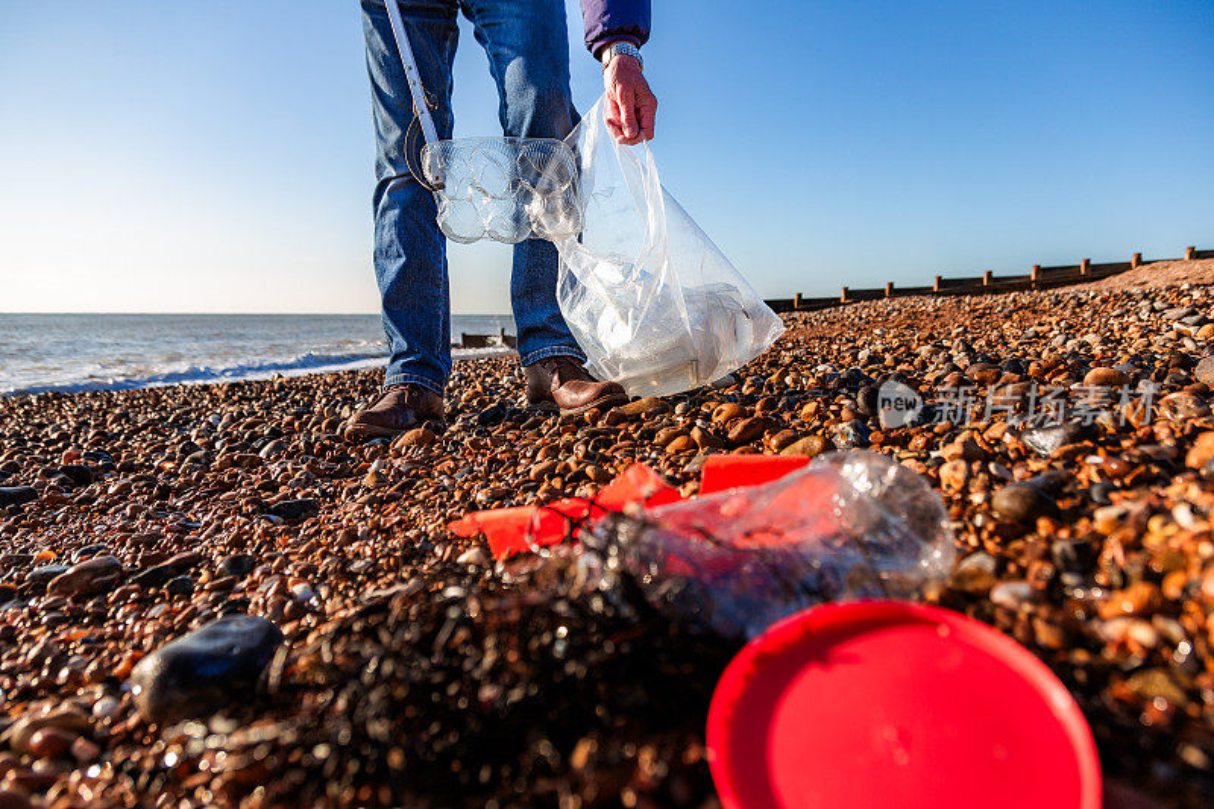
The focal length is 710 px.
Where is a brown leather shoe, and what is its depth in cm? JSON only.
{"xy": [569, 387], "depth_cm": 132.5}
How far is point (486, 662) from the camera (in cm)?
49.5
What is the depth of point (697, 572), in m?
0.54
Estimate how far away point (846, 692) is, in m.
0.45
